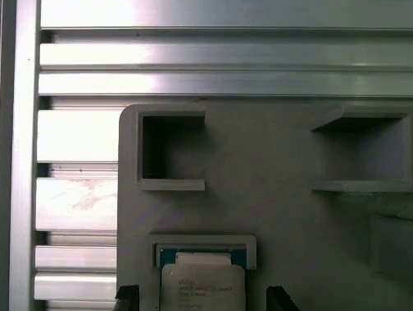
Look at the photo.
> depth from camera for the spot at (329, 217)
About 0.185 meters
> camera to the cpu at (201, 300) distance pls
About 0.162 meters
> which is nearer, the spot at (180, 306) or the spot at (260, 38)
The spot at (180, 306)
